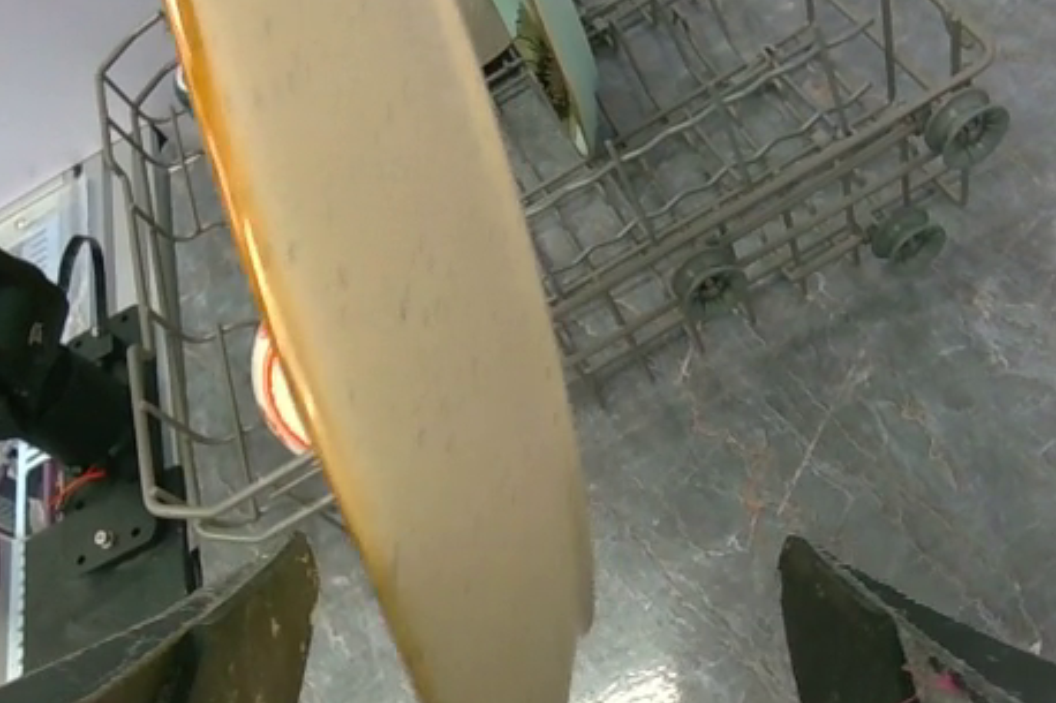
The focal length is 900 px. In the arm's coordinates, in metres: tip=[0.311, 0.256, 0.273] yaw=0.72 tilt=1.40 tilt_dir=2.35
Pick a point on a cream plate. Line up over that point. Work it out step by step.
Cream plate: pixel (323, 47)
Spot straight below the gripper: (546, 568)
Error right in the image ~ 0.010 m, ignoring height (the point only appears left of the landing spot because of the viewpoint)
Error up in the image ~ 0.013 m
Image right, in the arm's axes = (cos(yaw), sin(yaw)) = (cos(0.72), sin(0.72)) = (0.752, 0.659)
Image up, in the arm's axes = (-sin(yaw), cos(yaw)) = (-0.659, 0.752)
Move = error right * image right + error up * image up = 0.010 * (0.752, 0.659) + 0.013 * (-0.659, 0.752) = (-0.001, 0.016) m
Target = tip + move = (0.311, 0.256) + (-0.001, 0.016) = (0.310, 0.272) m
Distance to move = sqrt((-0.001)**2 + 0.016**2) = 0.016 m
Already lined up (within 0.02 m)? 0.016 < 0.02, so yes
